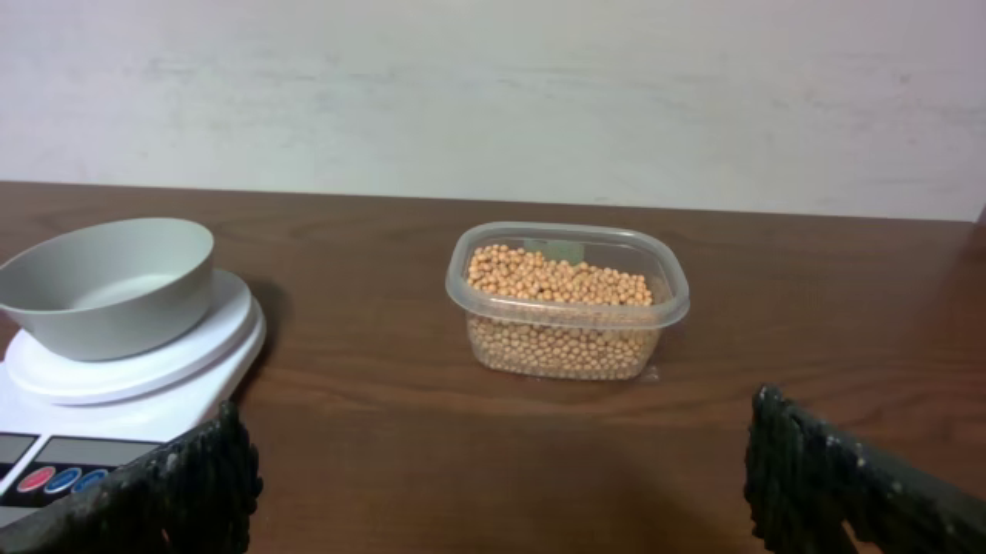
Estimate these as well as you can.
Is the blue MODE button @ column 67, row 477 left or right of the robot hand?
Should be left.
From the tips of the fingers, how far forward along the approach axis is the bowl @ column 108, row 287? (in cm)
25.0 centimetres more.
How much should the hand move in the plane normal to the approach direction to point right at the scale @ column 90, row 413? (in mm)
The in-plane displacement from the gripper axis to the scale @ column 90, row 413 amounts to 233 millimetres to the left and 123 millimetres down.
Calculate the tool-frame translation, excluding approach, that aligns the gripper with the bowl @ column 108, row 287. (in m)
The alignment correction needed for the bowl @ column 108, row 287 in the gripper's own frame is 0.278 metres to the left and 0.087 metres down.
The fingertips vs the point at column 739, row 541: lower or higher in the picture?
In the picture, the fingertips appear higher than the point at column 739, row 541.
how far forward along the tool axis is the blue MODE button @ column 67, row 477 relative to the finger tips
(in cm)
Around 11.7 centimetres to go.
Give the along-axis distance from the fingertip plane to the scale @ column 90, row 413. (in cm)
About 15.5 centimetres.
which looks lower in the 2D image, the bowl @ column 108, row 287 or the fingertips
The fingertips are lower in the 2D image.
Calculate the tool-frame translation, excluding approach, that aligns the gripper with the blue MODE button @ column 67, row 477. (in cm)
Move the gripper 22.0 centimetres to the left and 13.2 centimetres down.
